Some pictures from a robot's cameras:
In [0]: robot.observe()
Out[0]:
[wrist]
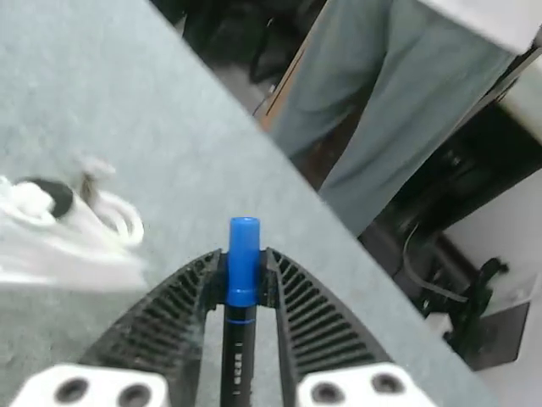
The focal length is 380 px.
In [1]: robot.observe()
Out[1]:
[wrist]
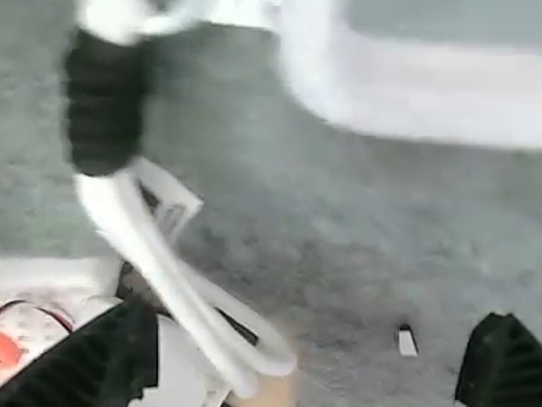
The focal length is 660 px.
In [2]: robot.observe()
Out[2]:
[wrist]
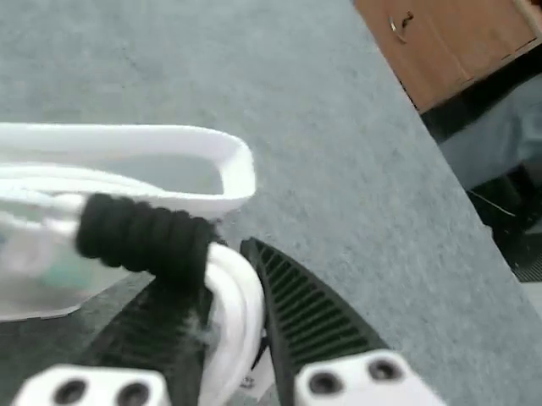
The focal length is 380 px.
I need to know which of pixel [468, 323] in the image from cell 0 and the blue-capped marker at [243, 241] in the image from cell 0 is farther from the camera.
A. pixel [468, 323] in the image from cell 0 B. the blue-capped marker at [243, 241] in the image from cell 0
A. pixel [468, 323] in the image from cell 0
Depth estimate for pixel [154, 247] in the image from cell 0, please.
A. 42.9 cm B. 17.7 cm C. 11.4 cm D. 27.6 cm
A. 42.9 cm
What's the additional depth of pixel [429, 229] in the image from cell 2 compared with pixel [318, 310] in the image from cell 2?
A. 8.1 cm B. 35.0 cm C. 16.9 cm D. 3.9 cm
B. 35.0 cm
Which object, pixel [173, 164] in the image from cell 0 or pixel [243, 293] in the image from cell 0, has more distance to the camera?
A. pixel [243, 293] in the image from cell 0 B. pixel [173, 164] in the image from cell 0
B. pixel [173, 164] in the image from cell 0
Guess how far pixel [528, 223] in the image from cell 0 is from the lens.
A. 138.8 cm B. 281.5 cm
A. 138.8 cm
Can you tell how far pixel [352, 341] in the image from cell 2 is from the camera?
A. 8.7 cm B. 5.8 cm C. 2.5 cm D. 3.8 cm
A. 8.7 cm
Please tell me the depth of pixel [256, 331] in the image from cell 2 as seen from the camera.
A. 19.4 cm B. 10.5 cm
B. 10.5 cm
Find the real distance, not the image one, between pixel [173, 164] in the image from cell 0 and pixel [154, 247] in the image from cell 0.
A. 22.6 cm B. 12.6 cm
B. 12.6 cm
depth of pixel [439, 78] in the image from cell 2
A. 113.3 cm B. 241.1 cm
A. 113.3 cm
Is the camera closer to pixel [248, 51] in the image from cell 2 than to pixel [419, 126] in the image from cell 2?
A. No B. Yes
B. Yes
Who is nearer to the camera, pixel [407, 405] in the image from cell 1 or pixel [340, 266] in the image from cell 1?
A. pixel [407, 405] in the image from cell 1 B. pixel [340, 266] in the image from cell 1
B. pixel [340, 266] in the image from cell 1
